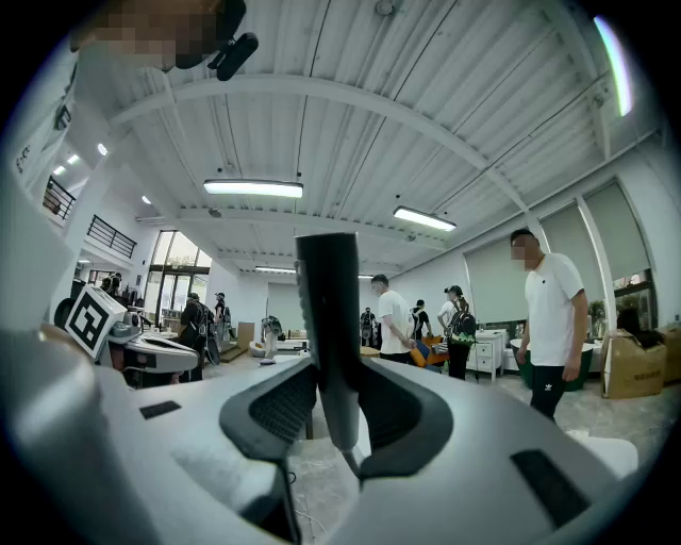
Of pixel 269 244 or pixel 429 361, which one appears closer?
pixel 429 361

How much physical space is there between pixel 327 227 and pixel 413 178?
1.473 metres

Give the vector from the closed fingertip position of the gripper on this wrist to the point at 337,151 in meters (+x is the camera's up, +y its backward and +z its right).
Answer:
(1.388, -1.343, -0.027)

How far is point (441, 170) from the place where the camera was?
158.2cm

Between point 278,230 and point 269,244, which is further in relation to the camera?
point 269,244

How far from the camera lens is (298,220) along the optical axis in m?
2.454

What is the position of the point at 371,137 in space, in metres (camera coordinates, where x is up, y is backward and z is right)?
(1.382, -1.281, 0.305)

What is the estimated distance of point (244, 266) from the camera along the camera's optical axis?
4.857 metres

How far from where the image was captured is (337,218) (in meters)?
2.634

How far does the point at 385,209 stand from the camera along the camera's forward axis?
2.403m

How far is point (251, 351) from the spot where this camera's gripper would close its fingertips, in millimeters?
5458

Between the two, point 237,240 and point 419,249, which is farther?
point 419,249

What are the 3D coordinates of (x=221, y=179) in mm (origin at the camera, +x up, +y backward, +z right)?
(1058, -1336, -1282)

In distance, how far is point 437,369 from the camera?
1.865 metres

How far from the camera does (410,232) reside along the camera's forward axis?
3052 millimetres

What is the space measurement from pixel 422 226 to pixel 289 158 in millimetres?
2534

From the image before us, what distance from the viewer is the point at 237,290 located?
5121mm

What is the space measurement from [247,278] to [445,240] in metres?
6.162

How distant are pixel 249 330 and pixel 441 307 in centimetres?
587.8

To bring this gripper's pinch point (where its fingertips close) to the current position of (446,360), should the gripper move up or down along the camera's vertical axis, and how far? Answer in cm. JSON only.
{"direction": "down", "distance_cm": 165.2}

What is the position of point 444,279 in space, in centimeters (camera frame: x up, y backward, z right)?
(-4.7, -359.0, 255.8)

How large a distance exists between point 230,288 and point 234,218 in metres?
3.890

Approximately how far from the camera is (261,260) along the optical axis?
4.028 m

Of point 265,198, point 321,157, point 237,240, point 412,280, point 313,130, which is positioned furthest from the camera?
point 412,280

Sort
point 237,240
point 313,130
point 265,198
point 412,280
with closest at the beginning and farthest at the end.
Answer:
point 313,130
point 265,198
point 237,240
point 412,280

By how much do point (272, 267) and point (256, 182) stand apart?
310.5 centimetres

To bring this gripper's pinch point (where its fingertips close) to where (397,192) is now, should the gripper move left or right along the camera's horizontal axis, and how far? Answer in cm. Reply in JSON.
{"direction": "right", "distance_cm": 79.4}
